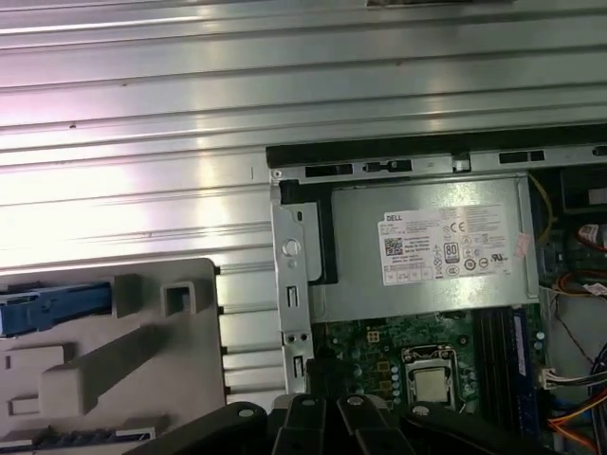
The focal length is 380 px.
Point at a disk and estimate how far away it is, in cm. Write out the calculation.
Position in the image: (57, 307)
Edge pixels: (51, 288), (57, 323)
Size in pixels = √((57 - 51)² + (323 - 288)²) = 36 px
Physical size ≈ 2.5 cm
Depth = focal length · physical size / size in pixels = 380 · 2.5 / 36 = 26.4 cm
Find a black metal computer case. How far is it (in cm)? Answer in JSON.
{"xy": [427, 154], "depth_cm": 21.3}
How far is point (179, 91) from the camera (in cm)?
38.1
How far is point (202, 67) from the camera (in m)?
0.383
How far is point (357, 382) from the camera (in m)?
0.357
